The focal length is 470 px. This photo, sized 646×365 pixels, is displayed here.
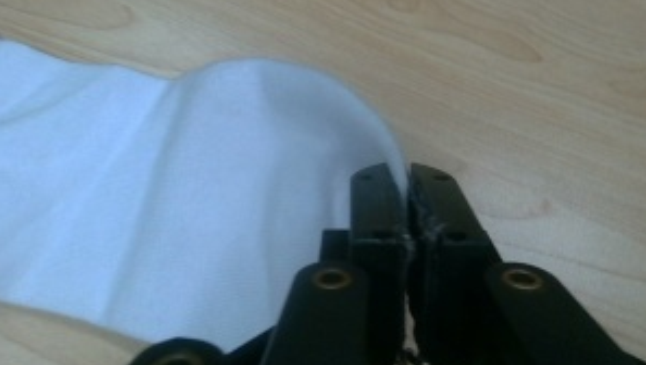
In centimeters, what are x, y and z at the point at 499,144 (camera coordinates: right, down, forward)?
(6.5, -1.4, 17.1)

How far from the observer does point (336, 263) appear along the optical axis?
0.251ft

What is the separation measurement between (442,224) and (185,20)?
0.466 feet

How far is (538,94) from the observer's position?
0.178m

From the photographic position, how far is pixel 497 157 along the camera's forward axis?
169 mm

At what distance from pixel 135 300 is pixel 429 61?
0.131m

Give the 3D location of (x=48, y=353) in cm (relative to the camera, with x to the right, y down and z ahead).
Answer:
(-8.0, 5.0, 14.3)

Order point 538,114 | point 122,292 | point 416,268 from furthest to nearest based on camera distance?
point 538,114, point 122,292, point 416,268

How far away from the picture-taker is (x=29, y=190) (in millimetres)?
148

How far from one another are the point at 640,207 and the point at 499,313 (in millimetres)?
136

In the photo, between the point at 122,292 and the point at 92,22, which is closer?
the point at 122,292

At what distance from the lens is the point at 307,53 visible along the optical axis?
0.590ft

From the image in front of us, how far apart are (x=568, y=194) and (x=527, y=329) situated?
12.4 centimetres

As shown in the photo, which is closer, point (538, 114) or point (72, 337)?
point (72, 337)

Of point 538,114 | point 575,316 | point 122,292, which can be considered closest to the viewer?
point 575,316

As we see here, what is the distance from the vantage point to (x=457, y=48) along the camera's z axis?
0.183m

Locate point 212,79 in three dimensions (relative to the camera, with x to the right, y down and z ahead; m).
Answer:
(-0.039, -0.036, 0.169)

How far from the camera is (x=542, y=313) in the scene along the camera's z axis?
2.45 inches

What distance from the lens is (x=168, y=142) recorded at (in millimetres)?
164

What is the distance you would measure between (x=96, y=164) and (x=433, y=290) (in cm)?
12.5

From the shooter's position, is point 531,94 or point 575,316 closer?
point 575,316

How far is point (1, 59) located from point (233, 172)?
0.094 m

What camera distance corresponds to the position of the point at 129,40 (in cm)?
17.9
